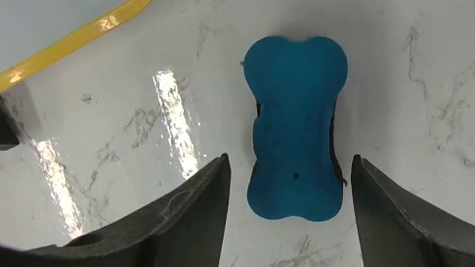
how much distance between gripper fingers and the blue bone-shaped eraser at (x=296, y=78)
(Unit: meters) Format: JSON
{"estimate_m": 0.036}

